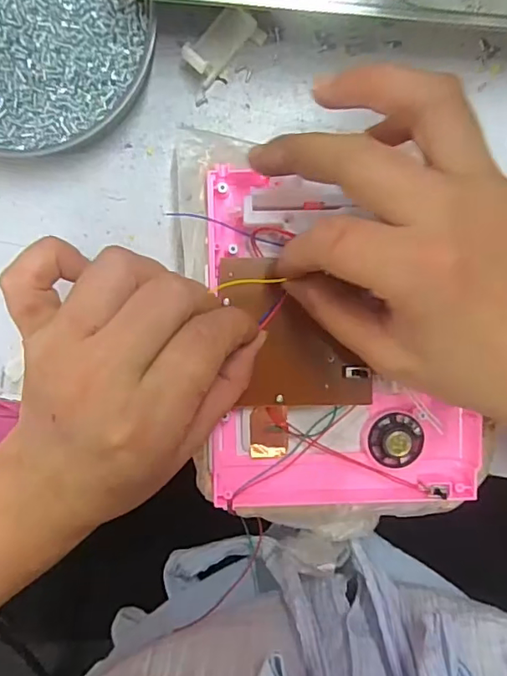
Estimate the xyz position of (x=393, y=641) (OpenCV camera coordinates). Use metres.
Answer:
(0.061, 0.132, 0.230)

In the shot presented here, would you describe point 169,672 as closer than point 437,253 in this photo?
No

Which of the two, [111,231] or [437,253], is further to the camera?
[111,231]

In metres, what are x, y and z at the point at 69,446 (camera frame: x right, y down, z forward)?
(-0.068, 0.040, 0.195)

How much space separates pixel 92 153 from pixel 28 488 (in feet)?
0.567

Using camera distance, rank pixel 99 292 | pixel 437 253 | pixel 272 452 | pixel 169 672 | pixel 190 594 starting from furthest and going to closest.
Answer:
pixel 190 594, pixel 272 452, pixel 169 672, pixel 99 292, pixel 437 253

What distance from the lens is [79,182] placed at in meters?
0.283

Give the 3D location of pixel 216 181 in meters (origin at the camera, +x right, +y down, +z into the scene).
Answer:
(-0.017, -0.073, 0.247)

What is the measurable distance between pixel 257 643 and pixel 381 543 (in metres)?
0.131

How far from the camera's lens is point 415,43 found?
28.2cm

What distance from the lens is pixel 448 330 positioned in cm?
17.5

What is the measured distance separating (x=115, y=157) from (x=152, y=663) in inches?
9.77

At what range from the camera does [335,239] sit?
189 millimetres

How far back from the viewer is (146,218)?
0.942ft

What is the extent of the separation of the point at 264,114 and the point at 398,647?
26.5cm

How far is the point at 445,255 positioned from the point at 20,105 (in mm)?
217

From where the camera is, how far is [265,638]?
0.807 feet

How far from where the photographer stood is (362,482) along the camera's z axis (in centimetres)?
26.9

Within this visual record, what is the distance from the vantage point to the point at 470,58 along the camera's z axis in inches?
11.25

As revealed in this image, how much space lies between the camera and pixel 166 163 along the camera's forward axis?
28.4 centimetres

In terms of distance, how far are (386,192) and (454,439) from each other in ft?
0.484

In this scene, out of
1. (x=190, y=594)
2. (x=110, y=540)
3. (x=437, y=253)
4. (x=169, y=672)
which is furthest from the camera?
(x=110, y=540)

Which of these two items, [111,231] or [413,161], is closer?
[413,161]
